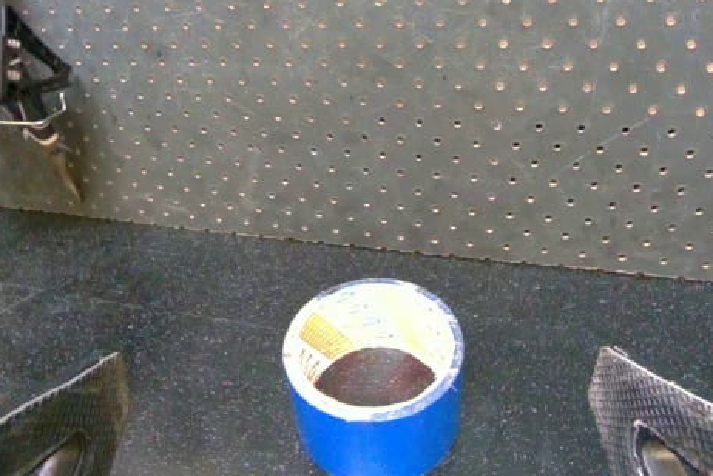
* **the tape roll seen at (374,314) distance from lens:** 29.2 cm
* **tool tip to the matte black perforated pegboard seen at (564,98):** 26.9 cm
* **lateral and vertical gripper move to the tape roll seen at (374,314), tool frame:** Right: 0.5 cm and down: 12.1 cm
